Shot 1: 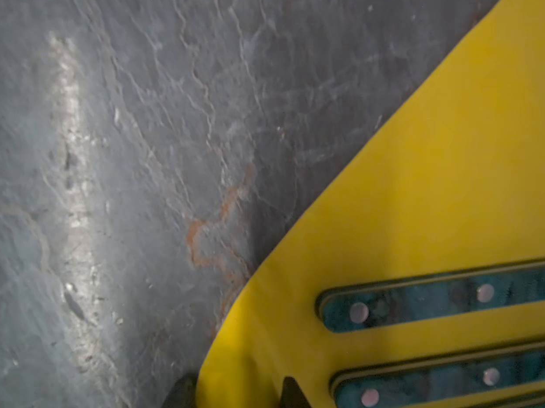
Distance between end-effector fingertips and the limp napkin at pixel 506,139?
12.5 cm
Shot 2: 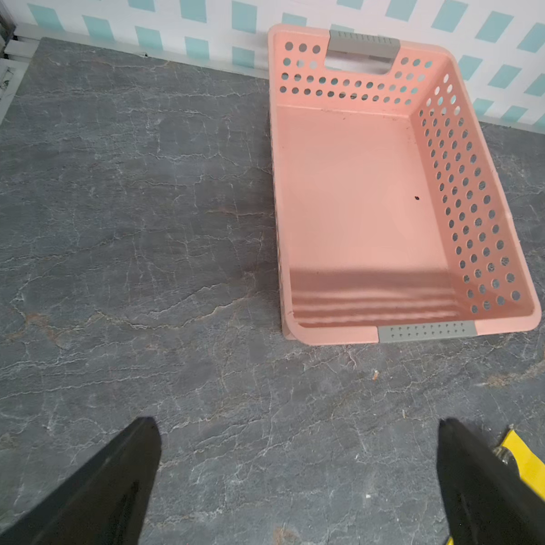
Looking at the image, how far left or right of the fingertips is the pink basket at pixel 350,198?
Right by 6.6 cm
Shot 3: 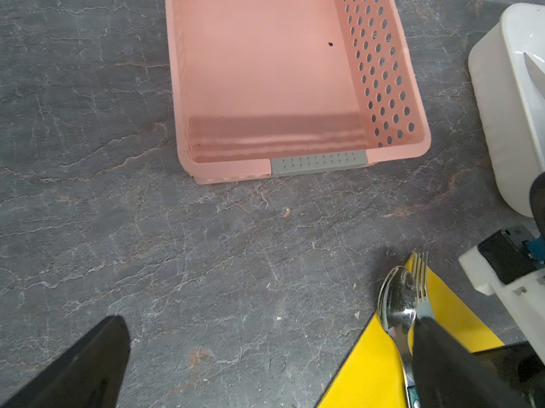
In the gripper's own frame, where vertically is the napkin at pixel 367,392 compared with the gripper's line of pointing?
Down by 20.4 cm
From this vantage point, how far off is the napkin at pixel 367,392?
26.8 cm
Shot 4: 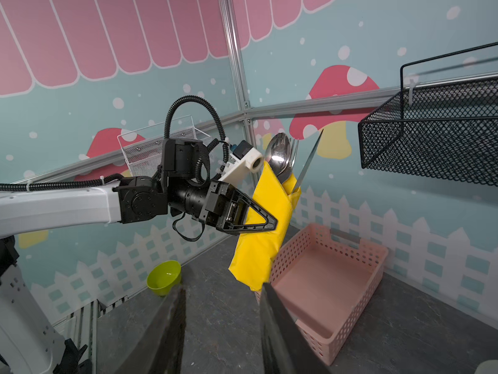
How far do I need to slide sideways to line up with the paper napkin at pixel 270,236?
Right by 7.2 cm
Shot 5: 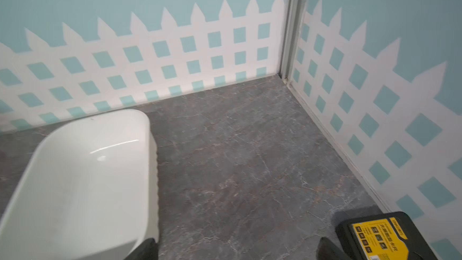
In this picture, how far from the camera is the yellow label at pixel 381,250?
20.6 cm
